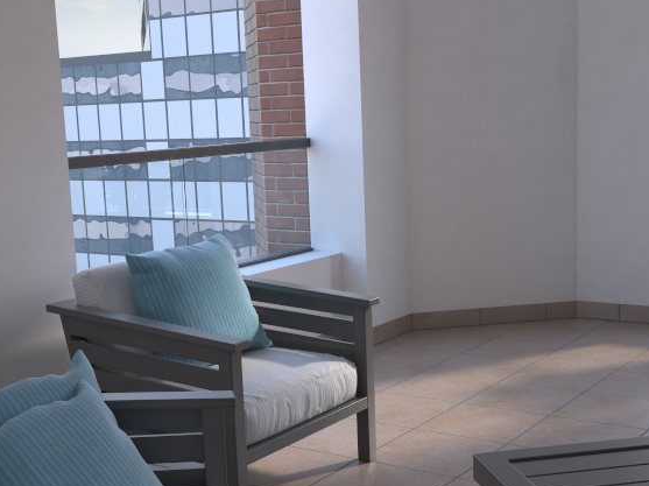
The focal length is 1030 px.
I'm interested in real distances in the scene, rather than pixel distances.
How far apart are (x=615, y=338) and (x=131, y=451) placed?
3809 millimetres

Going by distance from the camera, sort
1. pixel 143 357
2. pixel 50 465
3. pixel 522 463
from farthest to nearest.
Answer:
pixel 143 357 → pixel 522 463 → pixel 50 465

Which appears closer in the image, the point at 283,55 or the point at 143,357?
the point at 143,357

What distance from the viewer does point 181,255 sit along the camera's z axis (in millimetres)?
3517

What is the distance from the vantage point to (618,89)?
568cm

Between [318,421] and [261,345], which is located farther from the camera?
[261,345]

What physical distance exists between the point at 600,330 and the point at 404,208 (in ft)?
4.13

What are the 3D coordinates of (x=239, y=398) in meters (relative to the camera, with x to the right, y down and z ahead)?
(-0.25, 0.46, 3.05)

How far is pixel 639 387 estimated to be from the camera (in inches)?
176

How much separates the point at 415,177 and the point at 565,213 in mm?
911

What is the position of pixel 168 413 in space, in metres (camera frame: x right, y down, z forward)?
(-0.37, 0.40, 2.42)

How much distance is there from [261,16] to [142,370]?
2.84 metres

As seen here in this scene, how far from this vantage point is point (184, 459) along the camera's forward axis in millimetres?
2440

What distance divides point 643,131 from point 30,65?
3.42 metres

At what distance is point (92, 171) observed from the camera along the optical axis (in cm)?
427

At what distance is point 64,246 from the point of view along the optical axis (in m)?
3.71

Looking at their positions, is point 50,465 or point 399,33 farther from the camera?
point 399,33

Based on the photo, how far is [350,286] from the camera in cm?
545

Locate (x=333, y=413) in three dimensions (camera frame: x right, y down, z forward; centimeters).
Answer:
(3, 57, 346)

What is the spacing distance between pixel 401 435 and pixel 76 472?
7.01 feet

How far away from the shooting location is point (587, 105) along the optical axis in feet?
19.0

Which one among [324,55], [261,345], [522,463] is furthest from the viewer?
[324,55]

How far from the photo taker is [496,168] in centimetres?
578
